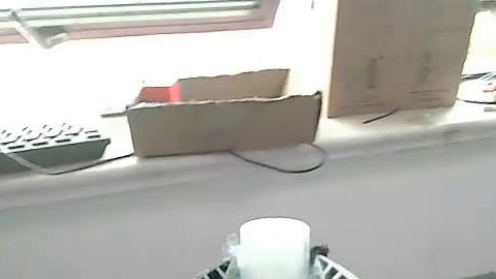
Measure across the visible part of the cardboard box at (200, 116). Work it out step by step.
Physical span ≈ 17.8 cm
Endpoints: (129, 124), (320, 103)
Span in the image = sqrt((320 - 129)^2 + (124 - 103)^2) = 192 px
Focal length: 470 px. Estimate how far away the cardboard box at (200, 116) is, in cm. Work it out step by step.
Distance = focal length * physical span / span in the image = 470 * 17.8 / 192 = 43.6 cm
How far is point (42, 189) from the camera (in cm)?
43.3
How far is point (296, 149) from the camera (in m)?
0.475
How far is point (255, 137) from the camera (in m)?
0.450
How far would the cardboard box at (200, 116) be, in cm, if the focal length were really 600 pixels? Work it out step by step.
Distance = focal length * physical span / span in the image = 600 * 17.8 / 192 = 55.6 cm
